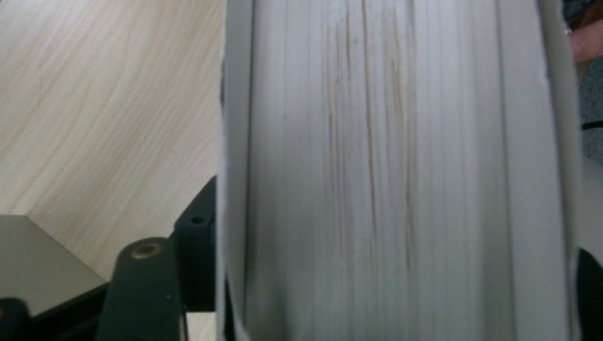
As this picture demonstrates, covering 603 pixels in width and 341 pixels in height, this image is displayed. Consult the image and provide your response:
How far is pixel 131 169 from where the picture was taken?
0.823 ft

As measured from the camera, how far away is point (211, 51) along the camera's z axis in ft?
0.88

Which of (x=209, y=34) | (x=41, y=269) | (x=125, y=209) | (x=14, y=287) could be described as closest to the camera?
(x=14, y=287)

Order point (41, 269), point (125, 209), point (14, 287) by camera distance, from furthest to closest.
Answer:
1. point (125, 209)
2. point (41, 269)
3. point (14, 287)

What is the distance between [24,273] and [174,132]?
0.13 m

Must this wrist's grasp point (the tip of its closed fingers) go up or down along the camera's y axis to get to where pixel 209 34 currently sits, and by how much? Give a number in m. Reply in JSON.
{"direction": "up", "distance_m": 0.128}

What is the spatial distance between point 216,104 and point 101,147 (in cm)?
10.1

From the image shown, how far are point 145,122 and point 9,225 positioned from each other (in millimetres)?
119

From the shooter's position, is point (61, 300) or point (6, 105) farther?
point (6, 105)

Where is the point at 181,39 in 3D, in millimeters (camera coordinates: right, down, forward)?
(-106, -116, 270)

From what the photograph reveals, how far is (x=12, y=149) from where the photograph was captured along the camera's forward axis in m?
0.25

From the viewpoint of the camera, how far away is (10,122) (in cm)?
25.6

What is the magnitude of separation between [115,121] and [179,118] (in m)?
0.05

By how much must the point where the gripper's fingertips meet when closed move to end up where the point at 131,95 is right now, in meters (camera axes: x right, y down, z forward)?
(-0.154, -0.071, 0.147)

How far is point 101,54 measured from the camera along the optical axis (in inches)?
10.48

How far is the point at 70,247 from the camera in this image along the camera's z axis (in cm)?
24.1

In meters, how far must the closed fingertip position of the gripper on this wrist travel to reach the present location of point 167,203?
0.18

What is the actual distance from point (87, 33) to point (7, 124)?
0.10 metres

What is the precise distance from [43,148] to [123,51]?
0.10 meters

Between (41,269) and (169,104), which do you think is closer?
(41,269)

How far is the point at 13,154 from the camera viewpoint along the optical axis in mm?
252

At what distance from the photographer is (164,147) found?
254 mm

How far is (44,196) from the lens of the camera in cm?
24.7

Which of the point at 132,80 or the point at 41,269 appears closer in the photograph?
the point at 41,269

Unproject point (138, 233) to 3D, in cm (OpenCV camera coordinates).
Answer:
(-12.9, 5.0, 24.3)

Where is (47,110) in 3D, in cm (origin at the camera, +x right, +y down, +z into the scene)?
(-21.4, -5.1, 25.8)
